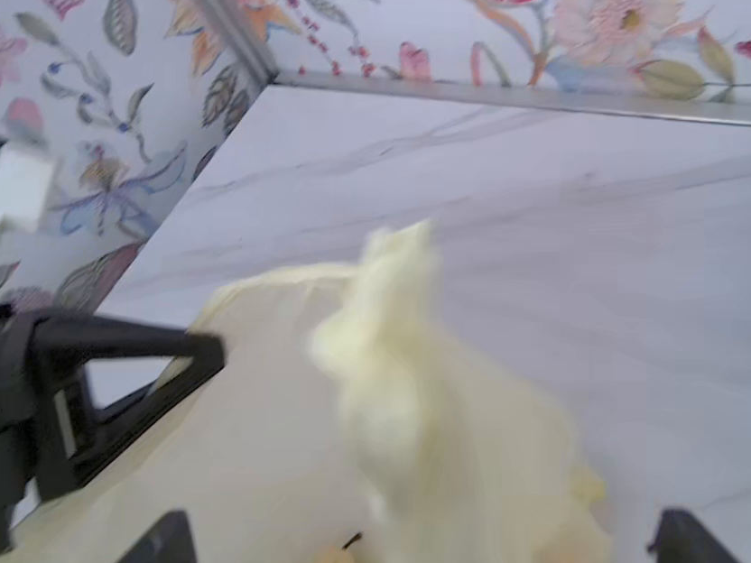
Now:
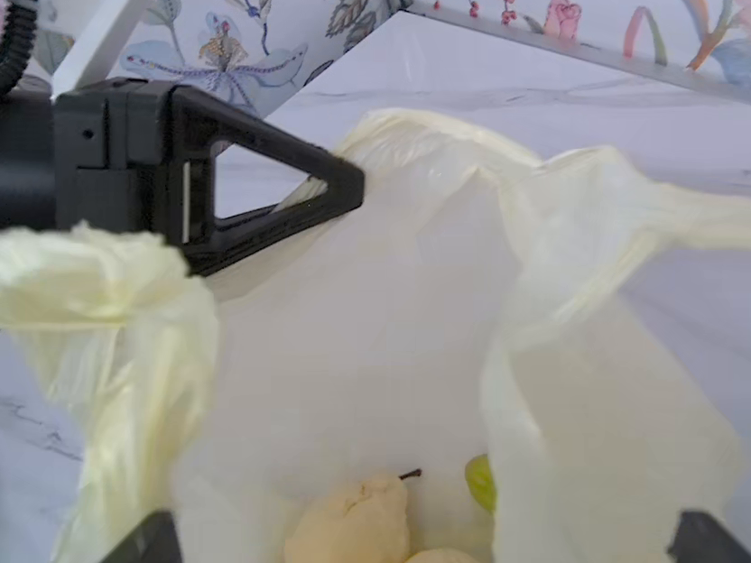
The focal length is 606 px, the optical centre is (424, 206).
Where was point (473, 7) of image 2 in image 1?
[335, 66]
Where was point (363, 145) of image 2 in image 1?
[217, 313]
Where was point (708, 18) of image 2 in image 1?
[532, 42]
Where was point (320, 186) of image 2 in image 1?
[186, 361]
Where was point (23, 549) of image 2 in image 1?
out of view
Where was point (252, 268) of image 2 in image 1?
[142, 445]
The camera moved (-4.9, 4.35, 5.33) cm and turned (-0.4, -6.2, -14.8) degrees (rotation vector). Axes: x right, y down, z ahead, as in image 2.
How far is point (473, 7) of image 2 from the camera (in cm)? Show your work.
In image 1: (335, 66)
Lens distortion: small, but non-square pixels can throw off triangulation
Estimated depth ≈ 80.1 cm
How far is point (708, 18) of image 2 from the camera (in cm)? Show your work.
In image 1: (532, 42)
Lens distortion: small, but non-square pixels can throw off triangulation
Estimated depth ≈ 58.4 cm
